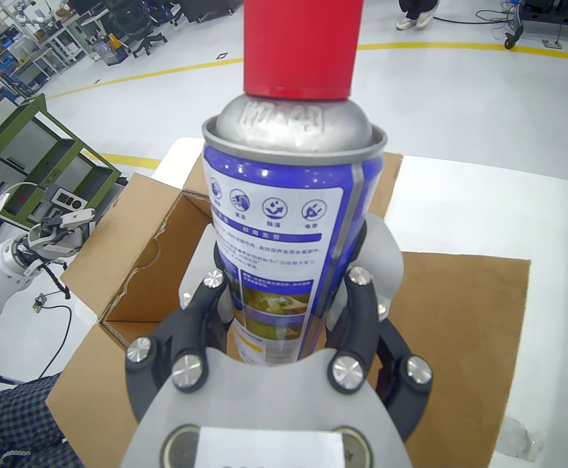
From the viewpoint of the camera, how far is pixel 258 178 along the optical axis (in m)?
0.06

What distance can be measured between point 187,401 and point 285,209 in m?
0.06

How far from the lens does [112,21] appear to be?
2984 mm

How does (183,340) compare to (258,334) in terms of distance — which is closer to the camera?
(183,340)

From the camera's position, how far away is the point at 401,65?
1429 millimetres

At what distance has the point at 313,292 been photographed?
8.3 centimetres

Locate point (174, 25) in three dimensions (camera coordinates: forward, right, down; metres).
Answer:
(3.486, -1.778, -3.527)

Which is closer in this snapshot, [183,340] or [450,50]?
[183,340]

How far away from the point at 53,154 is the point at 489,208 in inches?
87.09

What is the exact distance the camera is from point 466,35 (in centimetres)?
139.5

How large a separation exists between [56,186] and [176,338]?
19.54 inches

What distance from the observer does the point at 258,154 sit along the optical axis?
0.06 m

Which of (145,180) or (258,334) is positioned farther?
(145,180)

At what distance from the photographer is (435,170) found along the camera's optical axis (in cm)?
40.5

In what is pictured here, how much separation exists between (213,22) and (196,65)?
1263 millimetres

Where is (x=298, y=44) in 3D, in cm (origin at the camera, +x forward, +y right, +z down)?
(5.2, 0.6, -4.7)

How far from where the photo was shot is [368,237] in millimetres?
92
